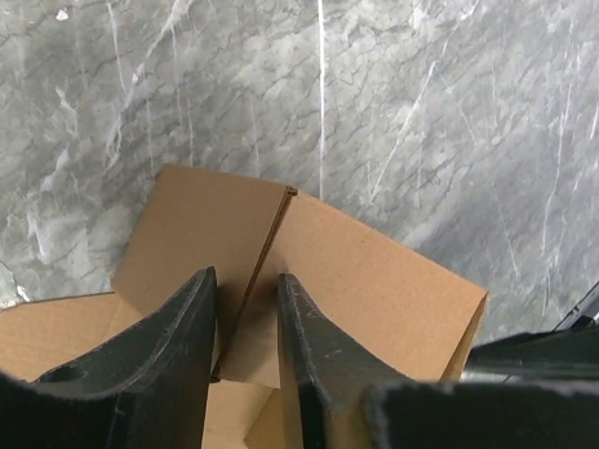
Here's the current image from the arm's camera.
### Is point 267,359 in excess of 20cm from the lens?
no

